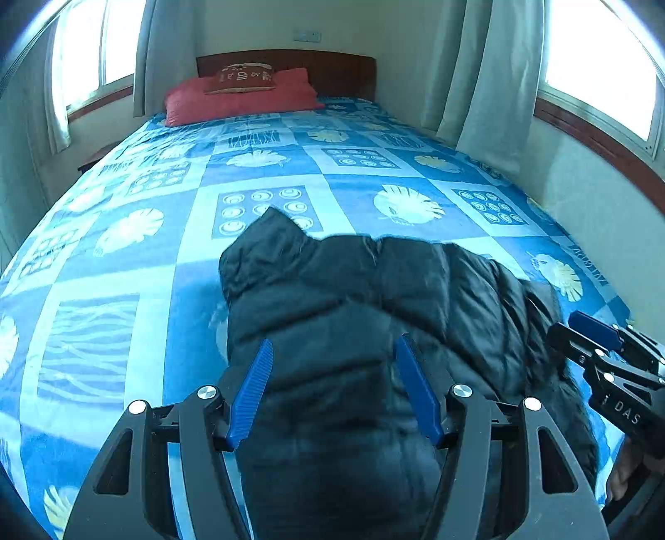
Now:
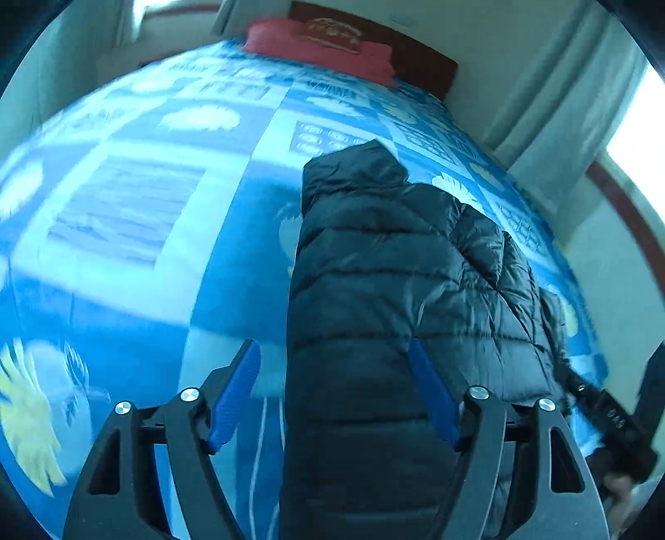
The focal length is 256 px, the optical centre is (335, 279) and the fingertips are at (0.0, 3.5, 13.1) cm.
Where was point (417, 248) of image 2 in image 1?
[326, 333]
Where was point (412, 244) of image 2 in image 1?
[320, 330]
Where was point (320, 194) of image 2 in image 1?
[231, 298]
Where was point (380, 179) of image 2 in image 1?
[276, 260]
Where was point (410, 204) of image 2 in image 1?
[310, 278]
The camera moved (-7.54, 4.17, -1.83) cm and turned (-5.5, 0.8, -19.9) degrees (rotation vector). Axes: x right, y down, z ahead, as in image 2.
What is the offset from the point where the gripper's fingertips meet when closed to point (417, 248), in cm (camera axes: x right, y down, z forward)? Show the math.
In image 1: (326, 333)
Lens distortion: small
Corrected for the turn = (326, 333) rotated by (5.5, -0.8, 19.9) degrees = (309, 302)
Shift in x = 309 - 417 = -108 px
Pixels from centre = 309 - 335 = -26 px
Depth = (focal length * move right - pixels from centre * move ahead) / shift = (256 * (-7.54) - (-26) * (-1.83)) / (-108) = (-1930.24 - 47.58) / (-108) = -1977.82 / (-108) = 18.3 cm
Right of the camera ≈ 6.1 cm
Down from the camera ≈ -2.3 cm
Offset = (right, down, depth) - fingertips = (6.1, -2.3, 18.3) - (0.0, 3.5, 13.1) = (6.1, -5.8, 5.2) cm
Would the fingertips close on that exact spot? no
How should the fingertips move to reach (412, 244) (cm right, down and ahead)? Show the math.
In image 1: (320, 330)
Lens distortion: small
Corrected for the turn = (320, 330) rotated by (5.5, -0.8, 19.9) degrees = (305, 297)
Shift in x = 305 - 412 = -107 px
Pixels from centre = 305 - 335 = -30 px
Depth = (focal length * move right - pixels from centre * move ahead) / shift = (256 * (-7.54) - (-30) * (-1.83)) / (-107) = (-1930.24 - 54.9) / (-107) = -1985.14 / (-107) = 18.6 cm
Right of the camera ≈ 5.8 cm
Down from the camera ≈ -2.6 cm
Offset = (right, down, depth) - fingertips = (5.8, -2.6, 18.6) - (0.0, 3.5, 13.1) = (5.8, -6.1, 5.5) cm
Would the fingertips close on that exact spot? no
